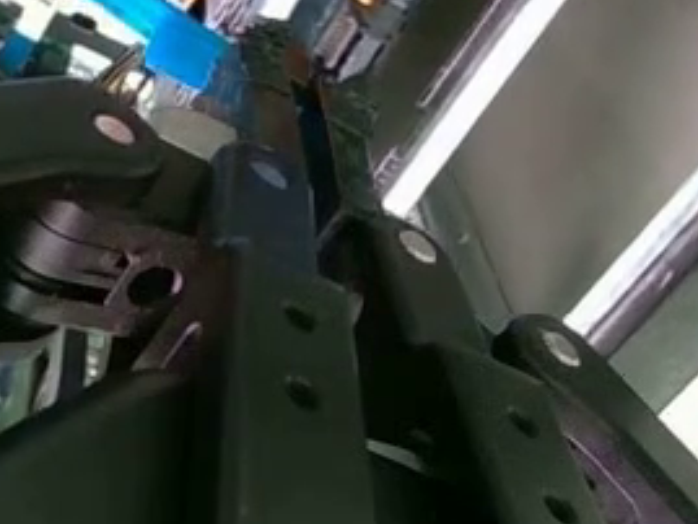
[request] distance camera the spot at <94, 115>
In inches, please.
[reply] 4 inches
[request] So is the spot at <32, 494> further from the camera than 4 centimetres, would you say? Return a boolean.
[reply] true
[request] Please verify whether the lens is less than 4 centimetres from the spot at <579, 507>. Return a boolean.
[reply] false
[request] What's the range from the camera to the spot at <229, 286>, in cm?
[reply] 9 centimetres
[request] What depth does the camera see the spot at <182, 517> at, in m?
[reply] 0.08 metres
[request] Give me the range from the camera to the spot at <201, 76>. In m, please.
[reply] 0.17 metres
